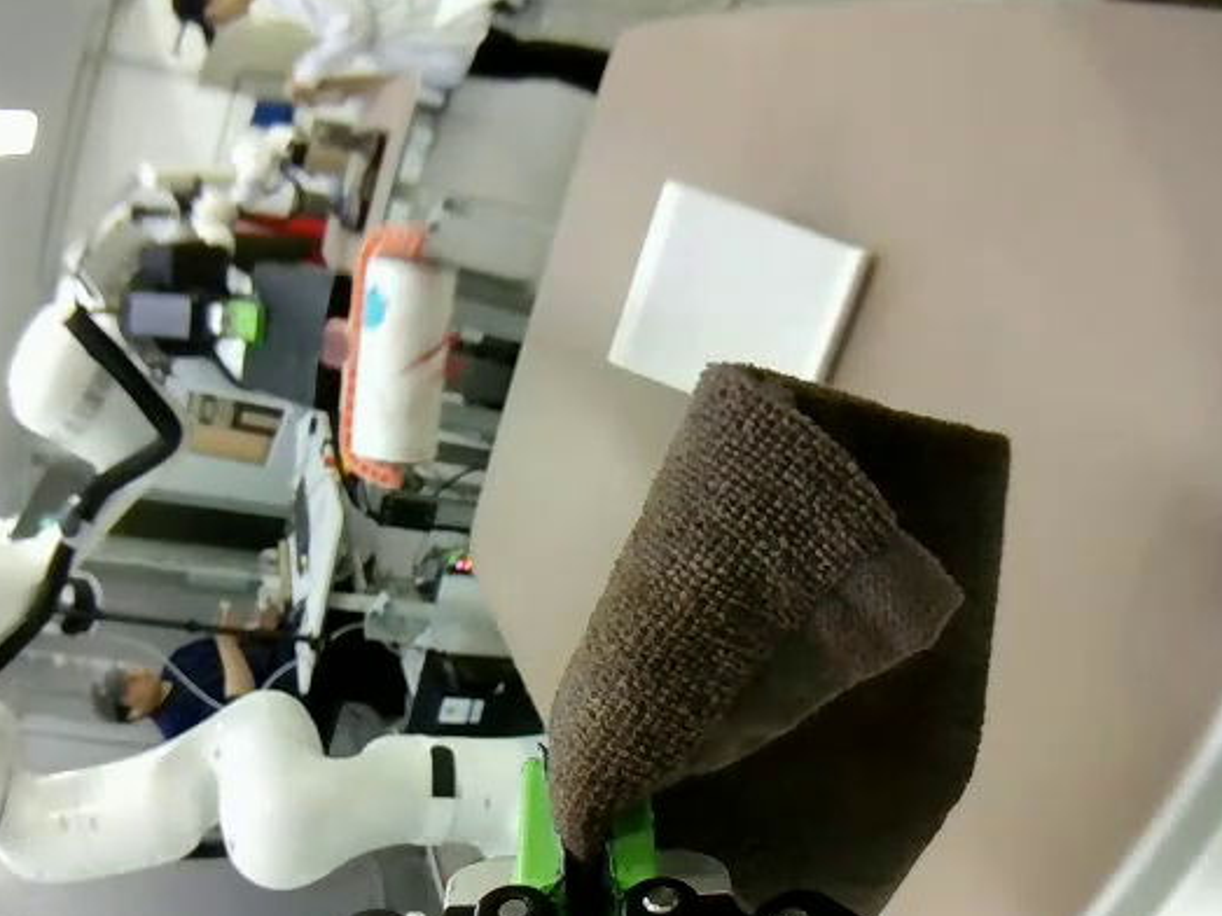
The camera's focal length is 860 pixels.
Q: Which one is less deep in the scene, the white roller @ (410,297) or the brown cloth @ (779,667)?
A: the brown cloth
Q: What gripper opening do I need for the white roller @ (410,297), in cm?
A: approximately 4.3 centimeters
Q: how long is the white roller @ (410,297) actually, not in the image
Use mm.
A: approximately 103 millimeters
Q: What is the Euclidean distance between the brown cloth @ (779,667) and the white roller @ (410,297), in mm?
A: approximately 338 millimeters
